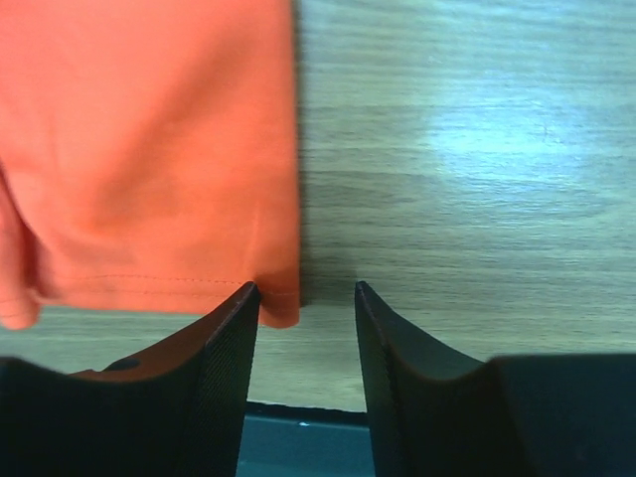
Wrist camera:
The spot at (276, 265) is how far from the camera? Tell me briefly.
Close to 5.8 inches.
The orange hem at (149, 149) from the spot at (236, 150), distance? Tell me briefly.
Looks like 1.1 inches.
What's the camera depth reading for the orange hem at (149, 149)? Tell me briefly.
Estimated at 5.0 inches.
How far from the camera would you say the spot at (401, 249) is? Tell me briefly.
Approximately 5.7 inches.
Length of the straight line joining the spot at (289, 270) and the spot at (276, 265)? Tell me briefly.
Straight line: 0.2 inches.
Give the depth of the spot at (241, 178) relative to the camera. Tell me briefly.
Somewhere near 5.2 inches.
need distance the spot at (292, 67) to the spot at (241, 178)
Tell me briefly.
1.6 inches
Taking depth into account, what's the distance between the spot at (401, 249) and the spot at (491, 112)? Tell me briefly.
Straight line: 2.2 inches.
